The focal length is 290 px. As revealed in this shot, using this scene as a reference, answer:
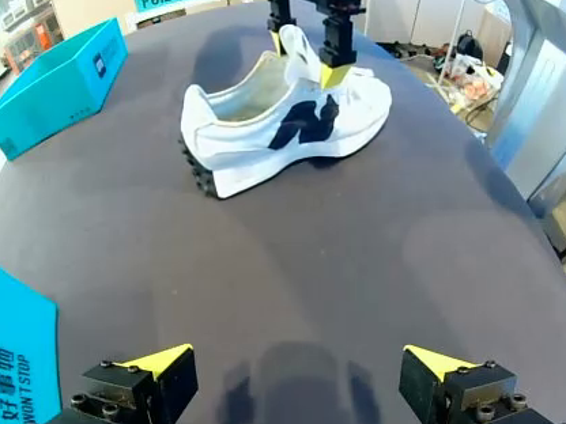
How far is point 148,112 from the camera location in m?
0.457

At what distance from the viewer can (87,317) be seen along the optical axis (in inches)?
9.74

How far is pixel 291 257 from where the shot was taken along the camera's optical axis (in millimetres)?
280

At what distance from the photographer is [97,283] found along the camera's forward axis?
10.65 inches

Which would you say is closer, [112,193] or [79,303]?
[79,303]

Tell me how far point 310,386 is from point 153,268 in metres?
0.197

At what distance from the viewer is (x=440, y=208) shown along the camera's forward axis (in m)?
0.307

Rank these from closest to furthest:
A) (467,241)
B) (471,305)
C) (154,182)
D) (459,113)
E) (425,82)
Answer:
(471,305), (467,241), (154,182), (459,113), (425,82)

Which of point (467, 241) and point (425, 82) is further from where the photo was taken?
point (425, 82)

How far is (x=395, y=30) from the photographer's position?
6.780 feet

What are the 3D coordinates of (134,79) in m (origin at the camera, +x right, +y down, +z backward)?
(-0.348, -0.316, -0.557)

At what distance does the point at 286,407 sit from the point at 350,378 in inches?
2.36

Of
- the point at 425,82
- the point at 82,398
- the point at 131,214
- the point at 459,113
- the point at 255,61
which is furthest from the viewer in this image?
the point at 425,82

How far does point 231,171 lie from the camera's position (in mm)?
314

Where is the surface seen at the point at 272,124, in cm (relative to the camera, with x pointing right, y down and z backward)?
(-1.1, -9.0, -28.5)

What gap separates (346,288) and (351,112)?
21.2 centimetres

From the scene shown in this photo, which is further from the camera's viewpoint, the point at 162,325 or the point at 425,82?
the point at 425,82

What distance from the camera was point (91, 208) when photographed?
13.20 inches

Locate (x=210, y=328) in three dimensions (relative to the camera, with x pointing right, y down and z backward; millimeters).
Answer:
(-68, 105, -242)

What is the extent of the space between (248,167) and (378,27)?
2.475m

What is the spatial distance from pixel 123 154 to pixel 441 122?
508mm

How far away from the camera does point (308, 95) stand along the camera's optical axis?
28.8 centimetres

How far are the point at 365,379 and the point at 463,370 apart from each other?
17.0 cm
